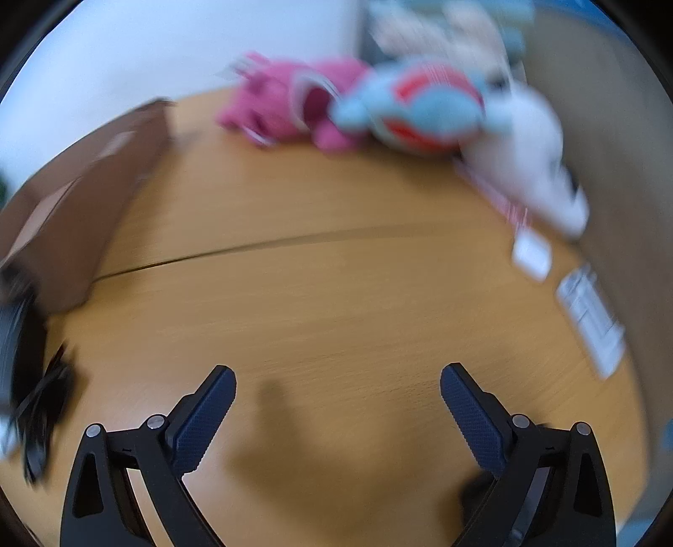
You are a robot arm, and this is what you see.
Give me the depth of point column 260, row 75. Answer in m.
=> 0.199 m
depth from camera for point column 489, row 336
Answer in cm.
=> 15.1 cm
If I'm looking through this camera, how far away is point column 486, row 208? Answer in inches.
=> 9.1 in
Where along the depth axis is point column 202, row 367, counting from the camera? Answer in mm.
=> 132 mm
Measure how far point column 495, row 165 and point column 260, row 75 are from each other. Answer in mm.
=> 269 mm
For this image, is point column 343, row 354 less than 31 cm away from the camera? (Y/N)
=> Y
